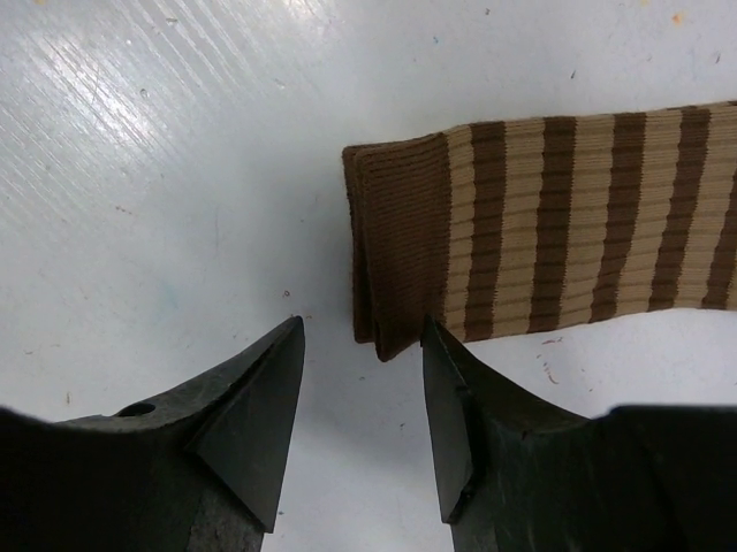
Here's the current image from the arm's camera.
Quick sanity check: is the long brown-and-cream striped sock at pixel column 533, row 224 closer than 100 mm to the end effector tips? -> yes
